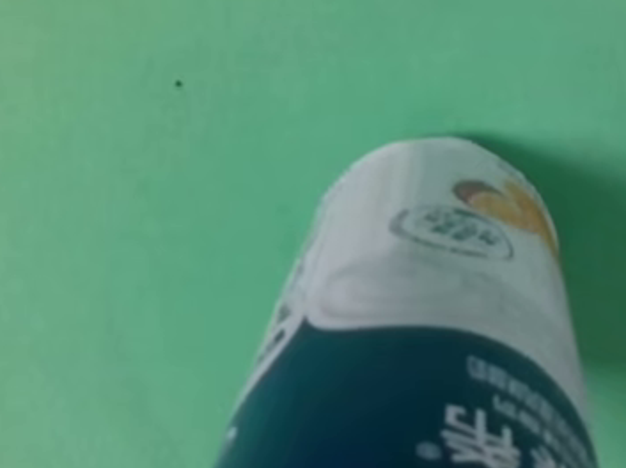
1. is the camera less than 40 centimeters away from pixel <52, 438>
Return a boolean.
True
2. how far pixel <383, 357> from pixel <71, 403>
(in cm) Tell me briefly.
Straight-line distance, pixel <383, 357> to pixel <71, 403>: 16.9 centimeters.
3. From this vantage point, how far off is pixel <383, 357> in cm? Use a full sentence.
The camera is separated from pixel <383, 357> by 11.9 centimeters.
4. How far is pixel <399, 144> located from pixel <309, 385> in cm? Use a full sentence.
Measured in 3D, the distance from pixel <399, 144> to pixel <309, 385> is 10.8 centimeters.
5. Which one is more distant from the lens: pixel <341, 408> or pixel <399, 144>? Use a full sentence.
Comparing pixel <341, 408> with pixel <399, 144>, the object at greater depth is pixel <399, 144>.
